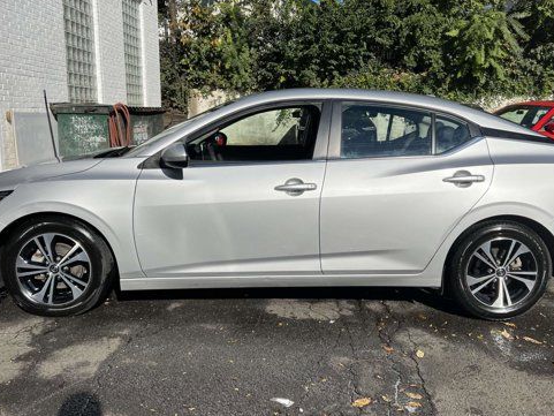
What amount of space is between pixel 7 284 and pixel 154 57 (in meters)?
12.0

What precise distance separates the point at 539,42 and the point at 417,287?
14180mm

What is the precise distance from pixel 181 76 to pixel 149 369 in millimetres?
14998

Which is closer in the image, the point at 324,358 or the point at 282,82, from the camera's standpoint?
the point at 324,358

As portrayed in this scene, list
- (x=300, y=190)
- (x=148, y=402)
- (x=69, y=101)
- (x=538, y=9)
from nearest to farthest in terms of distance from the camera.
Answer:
(x=148, y=402) → (x=300, y=190) → (x=69, y=101) → (x=538, y=9)

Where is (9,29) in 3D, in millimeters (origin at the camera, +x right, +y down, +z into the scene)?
(-3702, -2477, 7984)

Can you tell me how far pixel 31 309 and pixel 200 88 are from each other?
1397 cm

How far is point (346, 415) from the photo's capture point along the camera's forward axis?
2.93m

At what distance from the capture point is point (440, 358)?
11.5 feet

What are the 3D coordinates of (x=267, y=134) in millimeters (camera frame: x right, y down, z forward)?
(-87, -706, 5446)

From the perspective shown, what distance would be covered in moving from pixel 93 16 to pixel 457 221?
954cm

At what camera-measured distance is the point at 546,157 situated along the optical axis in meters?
3.94

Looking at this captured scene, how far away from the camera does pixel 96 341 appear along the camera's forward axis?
149 inches

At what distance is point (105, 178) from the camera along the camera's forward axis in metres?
3.93

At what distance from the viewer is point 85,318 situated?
4.16 metres

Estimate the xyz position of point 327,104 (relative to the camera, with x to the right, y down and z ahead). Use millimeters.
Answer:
(360, -737, 4028)

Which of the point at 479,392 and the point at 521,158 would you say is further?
the point at 521,158

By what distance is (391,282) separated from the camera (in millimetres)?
4015

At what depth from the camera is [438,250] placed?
12.8ft

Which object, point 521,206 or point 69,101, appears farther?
point 69,101

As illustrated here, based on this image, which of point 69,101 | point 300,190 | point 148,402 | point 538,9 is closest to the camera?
point 148,402

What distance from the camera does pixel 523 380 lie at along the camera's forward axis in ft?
10.7

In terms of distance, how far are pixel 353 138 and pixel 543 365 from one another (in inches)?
73.8
